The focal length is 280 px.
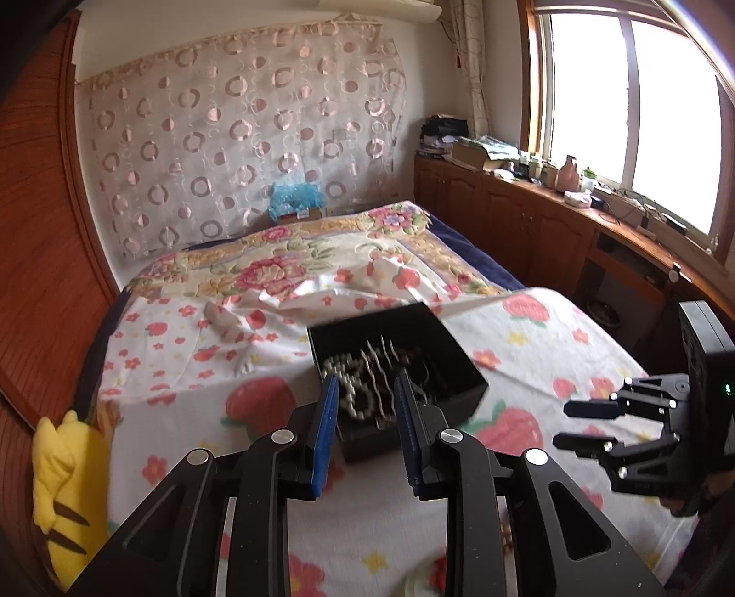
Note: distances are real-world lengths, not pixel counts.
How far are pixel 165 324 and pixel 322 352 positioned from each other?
73.5 cm

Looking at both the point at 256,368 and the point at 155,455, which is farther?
the point at 256,368

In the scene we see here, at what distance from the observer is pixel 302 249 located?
1.148 metres

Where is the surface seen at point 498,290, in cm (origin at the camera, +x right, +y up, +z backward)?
(45.1, 7.8, -89.8)

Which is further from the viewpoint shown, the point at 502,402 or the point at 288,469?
the point at 502,402

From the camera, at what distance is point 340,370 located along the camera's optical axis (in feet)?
0.923

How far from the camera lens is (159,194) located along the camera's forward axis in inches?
54.86

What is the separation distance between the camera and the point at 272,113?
1443 millimetres

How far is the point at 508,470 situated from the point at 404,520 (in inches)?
6.47

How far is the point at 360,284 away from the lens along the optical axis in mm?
907

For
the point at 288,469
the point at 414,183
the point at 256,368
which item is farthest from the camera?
the point at 414,183

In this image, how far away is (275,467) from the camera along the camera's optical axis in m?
0.063

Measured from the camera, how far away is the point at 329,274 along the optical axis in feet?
3.191

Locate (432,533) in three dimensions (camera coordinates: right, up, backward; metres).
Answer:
(0.051, -0.172, -0.166)

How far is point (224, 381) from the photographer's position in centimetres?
28.7

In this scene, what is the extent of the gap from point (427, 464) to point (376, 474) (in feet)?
0.560

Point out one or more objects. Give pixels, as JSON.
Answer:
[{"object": "white pearl necklace", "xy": [354, 391]}]

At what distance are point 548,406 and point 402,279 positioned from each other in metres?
0.572
